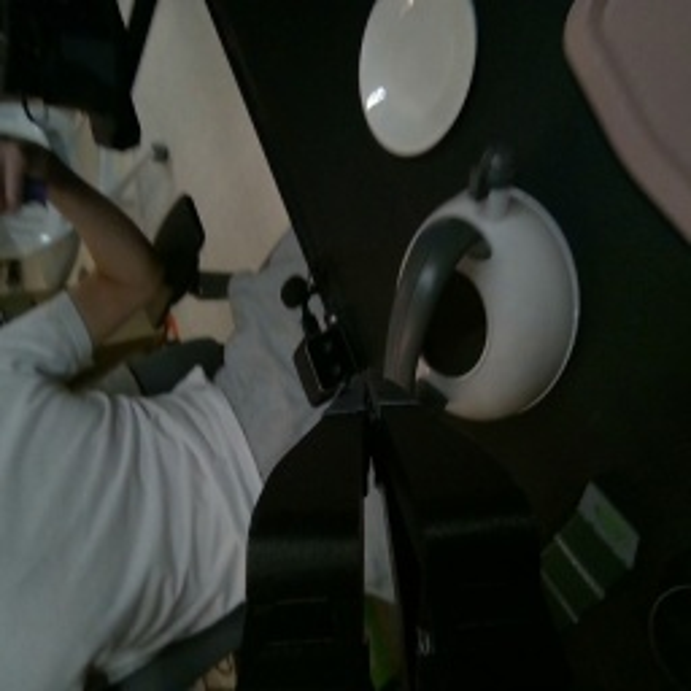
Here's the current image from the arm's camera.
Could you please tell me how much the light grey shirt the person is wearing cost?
I'm sorry, but I can't tell the shirt's price from the photo.
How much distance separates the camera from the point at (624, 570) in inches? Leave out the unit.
10.5
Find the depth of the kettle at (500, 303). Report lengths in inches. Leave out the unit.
10.0
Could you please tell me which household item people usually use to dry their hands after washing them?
A towel
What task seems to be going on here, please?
Possibly gripping a kettle's handle
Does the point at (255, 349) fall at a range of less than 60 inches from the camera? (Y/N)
Y
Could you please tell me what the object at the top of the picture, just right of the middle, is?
It looks like a shiny white plate or shallow dish.
